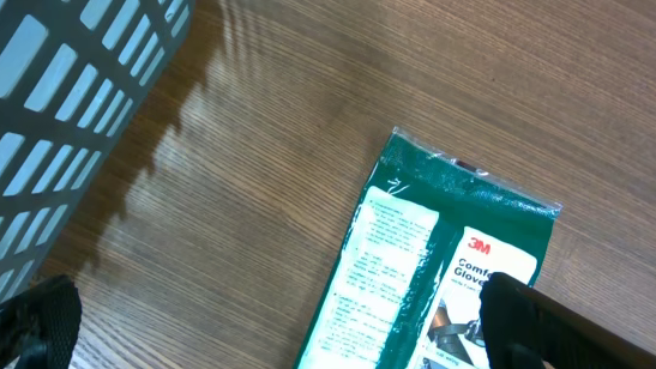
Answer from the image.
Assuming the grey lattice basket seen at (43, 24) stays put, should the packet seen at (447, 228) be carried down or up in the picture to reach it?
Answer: up
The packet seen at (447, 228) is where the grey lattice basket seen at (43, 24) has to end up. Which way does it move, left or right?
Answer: right
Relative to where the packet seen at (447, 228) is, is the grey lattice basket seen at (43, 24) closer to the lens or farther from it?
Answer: closer
